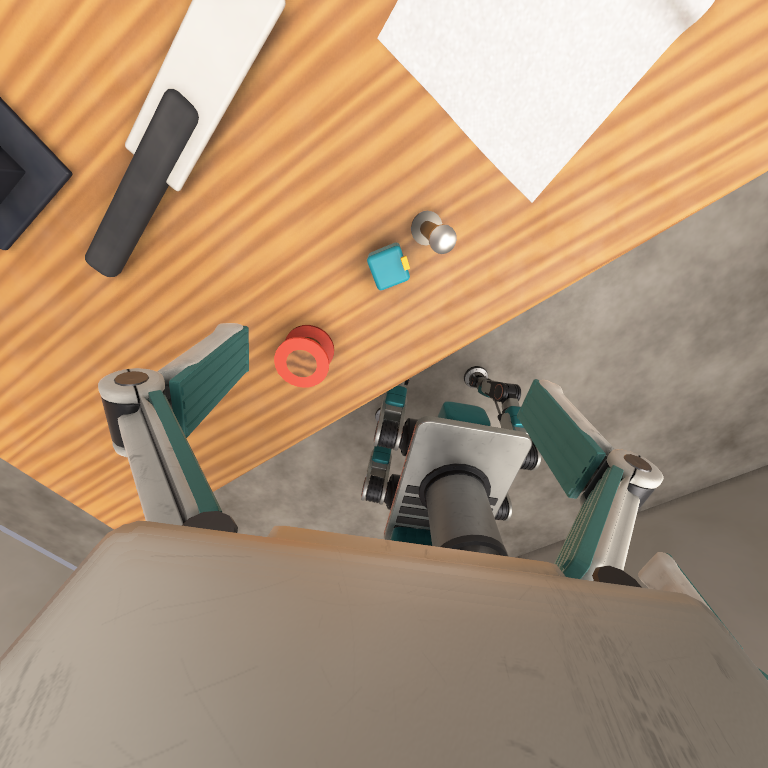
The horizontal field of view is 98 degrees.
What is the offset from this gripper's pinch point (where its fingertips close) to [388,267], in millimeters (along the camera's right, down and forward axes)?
(1, -124, 196)

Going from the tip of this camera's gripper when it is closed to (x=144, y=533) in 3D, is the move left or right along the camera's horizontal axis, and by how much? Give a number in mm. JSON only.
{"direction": "left", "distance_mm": 38}

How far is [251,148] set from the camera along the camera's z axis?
351 millimetres

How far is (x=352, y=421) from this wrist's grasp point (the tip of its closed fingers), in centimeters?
133.9

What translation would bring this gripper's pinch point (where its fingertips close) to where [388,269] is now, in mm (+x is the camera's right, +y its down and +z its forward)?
(1, -122, 197)

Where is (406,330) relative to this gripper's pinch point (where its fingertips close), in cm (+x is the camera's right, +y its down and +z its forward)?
(2.6, -6.6, 27.3)

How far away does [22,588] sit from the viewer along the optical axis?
72.26 inches

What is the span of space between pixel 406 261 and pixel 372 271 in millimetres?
39

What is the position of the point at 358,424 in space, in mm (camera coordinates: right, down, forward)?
(-115, 183, 1500)

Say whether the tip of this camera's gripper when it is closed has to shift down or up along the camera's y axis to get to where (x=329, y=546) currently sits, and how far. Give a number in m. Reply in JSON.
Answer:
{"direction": "down", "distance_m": 0.031}

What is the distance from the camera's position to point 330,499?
5.681 feet

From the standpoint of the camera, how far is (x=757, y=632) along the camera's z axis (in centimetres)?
123.7

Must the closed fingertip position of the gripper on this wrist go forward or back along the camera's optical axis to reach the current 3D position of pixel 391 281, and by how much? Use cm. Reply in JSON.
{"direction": "forward", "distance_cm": 20.4}

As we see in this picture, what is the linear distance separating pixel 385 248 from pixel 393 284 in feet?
0.132

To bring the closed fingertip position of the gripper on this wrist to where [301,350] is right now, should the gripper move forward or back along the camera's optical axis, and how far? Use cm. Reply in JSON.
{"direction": "forward", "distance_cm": 23.5}

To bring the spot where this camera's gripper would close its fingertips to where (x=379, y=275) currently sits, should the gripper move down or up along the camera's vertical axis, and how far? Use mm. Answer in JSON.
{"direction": "up", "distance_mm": 116}

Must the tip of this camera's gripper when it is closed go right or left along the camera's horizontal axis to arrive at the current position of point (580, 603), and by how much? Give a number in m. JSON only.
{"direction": "right", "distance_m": 0.026}

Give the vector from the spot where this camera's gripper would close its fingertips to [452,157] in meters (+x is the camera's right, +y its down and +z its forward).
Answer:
(0.069, -0.235, 0.180)

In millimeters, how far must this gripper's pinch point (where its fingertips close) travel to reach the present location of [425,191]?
288

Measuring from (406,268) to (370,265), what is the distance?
1.58 inches
